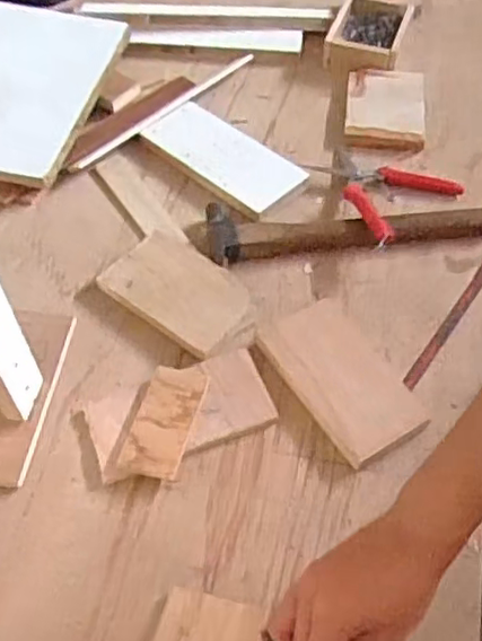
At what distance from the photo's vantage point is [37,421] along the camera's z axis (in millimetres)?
619

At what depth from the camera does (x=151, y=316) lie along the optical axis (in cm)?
67.6

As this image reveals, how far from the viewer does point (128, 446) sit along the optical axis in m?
0.592

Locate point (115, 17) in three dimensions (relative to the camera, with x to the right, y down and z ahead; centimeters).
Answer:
(-16.6, -40.5, 94.3)

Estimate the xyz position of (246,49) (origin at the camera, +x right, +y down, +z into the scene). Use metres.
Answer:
(0.008, -0.369, 0.949)

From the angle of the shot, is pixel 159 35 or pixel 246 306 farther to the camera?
pixel 159 35

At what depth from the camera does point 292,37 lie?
0.952 metres

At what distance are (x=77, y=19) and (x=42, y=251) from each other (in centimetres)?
37.0

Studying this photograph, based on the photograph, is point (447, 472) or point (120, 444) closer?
point (447, 472)

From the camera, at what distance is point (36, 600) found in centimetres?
54.6

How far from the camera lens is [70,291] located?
2.346ft

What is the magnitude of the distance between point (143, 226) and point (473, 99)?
0.474 meters

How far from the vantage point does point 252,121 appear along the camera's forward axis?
0.878m

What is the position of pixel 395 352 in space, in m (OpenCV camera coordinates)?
(0.149, 0.031, 0.661)

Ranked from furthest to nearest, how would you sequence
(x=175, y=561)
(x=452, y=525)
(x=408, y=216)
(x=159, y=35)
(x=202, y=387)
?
(x=159, y=35)
(x=408, y=216)
(x=202, y=387)
(x=175, y=561)
(x=452, y=525)

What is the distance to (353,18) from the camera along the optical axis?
956mm

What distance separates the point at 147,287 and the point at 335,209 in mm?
229

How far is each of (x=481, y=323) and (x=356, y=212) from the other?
17.8 centimetres

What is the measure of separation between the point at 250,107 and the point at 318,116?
0.089 meters

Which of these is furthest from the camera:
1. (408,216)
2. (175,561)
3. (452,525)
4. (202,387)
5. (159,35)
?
(159,35)

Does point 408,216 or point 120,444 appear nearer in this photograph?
point 120,444

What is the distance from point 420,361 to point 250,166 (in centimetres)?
30.4

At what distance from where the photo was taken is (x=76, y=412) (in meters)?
0.630
